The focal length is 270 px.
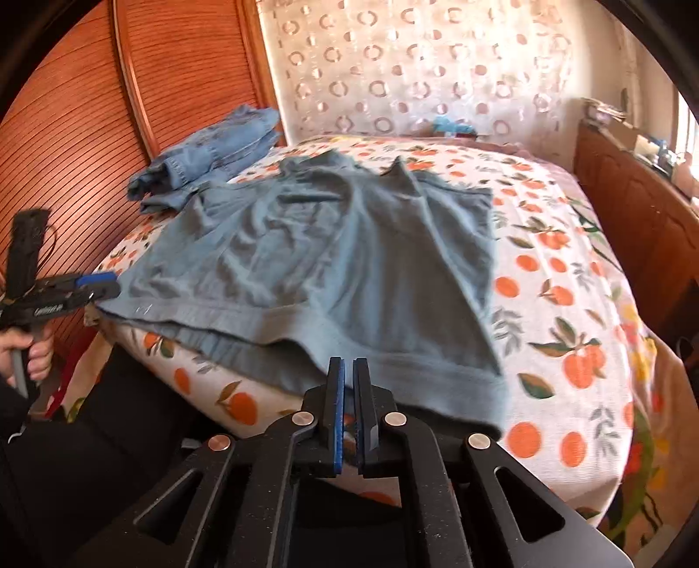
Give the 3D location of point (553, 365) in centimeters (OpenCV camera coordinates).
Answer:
(15.0, 4.3, 15.2)

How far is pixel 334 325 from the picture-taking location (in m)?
0.18

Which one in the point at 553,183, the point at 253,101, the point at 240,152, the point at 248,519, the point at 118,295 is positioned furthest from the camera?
the point at 253,101

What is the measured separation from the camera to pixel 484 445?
0.200 feet

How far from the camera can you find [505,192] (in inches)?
11.70

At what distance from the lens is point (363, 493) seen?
0.15 metres

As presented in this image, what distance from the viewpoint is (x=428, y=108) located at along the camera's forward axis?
5.340ft

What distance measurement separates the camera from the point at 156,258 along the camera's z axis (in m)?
0.29

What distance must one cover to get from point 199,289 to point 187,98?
108.4cm

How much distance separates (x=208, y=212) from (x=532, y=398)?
416 mm

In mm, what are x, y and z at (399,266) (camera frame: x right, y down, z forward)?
(44, -30, 213)

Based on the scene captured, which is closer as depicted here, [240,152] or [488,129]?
[240,152]

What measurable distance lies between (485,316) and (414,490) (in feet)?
0.53

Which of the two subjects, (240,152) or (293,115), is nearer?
(240,152)

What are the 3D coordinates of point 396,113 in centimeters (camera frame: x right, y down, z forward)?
(41.0, -148.5, 174.8)

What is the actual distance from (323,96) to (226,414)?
2447 millimetres

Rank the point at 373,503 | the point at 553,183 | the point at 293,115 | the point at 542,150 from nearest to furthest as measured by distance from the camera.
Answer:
the point at 373,503
the point at 553,183
the point at 542,150
the point at 293,115

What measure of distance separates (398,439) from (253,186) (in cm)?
39.6

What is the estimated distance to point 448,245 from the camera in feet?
0.76

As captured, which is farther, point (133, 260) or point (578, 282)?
point (133, 260)

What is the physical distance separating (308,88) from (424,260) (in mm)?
2415

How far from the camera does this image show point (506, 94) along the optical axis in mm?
1274

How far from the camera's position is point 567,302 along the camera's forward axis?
0.600ft
